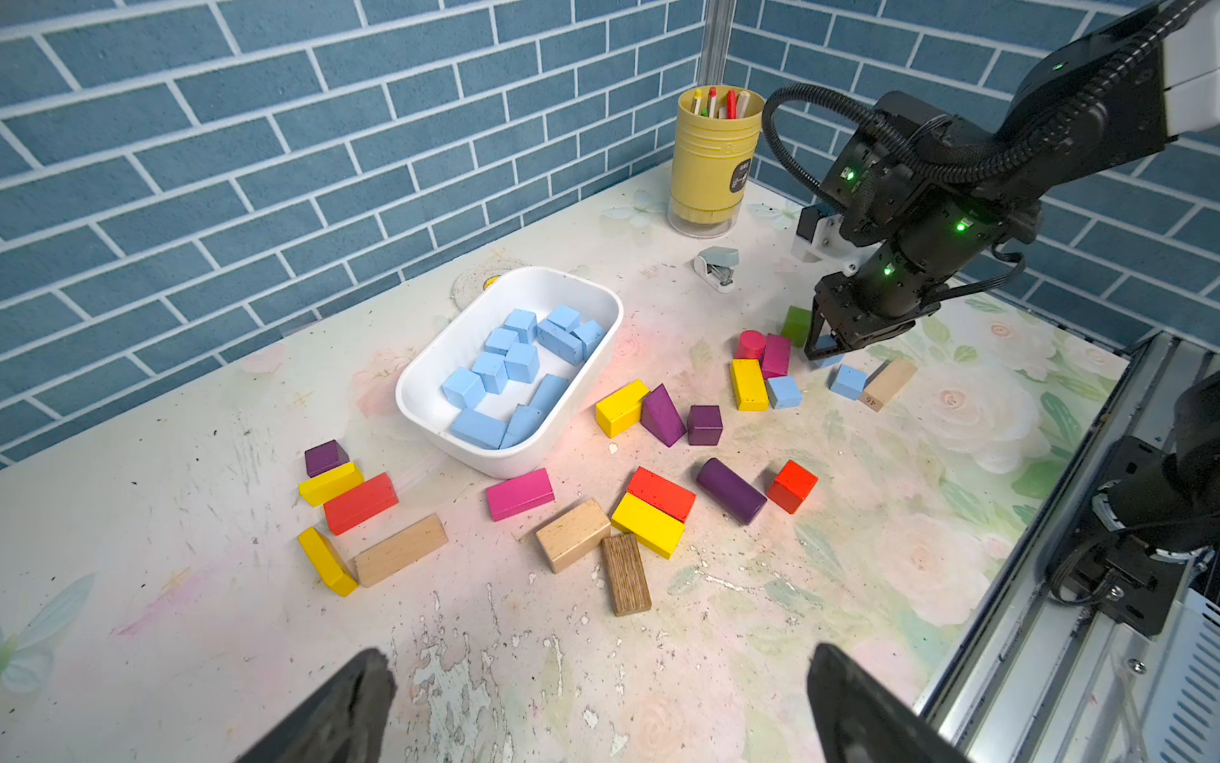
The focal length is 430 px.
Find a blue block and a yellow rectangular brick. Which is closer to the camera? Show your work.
Blue block: at (464, 390), depth ≈ 44.5 cm
Yellow rectangular brick: at (658, 531), depth ≈ 37.1 cm
Comparison: 37.1 < 44.5
Closer: yellow rectangular brick
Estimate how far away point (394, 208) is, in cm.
57.2
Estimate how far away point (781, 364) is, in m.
0.48
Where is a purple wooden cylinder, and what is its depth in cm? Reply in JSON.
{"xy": [718, 478], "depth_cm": 38.5}
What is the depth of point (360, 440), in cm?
45.0
